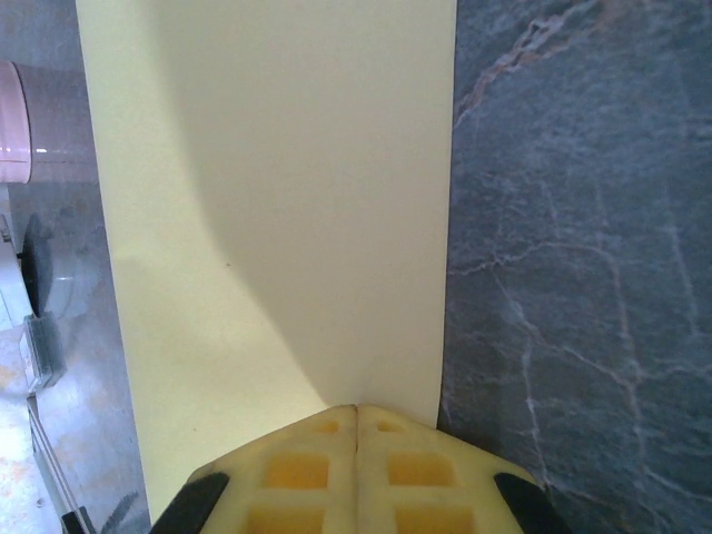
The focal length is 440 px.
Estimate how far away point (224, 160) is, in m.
0.112
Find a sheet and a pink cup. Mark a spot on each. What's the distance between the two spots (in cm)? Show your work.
Sheet: at (277, 201), depth ≈ 10.0 cm
Pink cup: at (13, 124), depth ≈ 30.7 cm
Gap in the image plane ≈ 24.3 cm
Depth gap = 30.7 − 10.0 = 20.7 cm
Distance = √(gap in the image plane² + depth gap²) = √(24.3² + 20.7²) = 31.9 cm
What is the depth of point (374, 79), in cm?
7.8
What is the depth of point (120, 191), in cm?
15.8
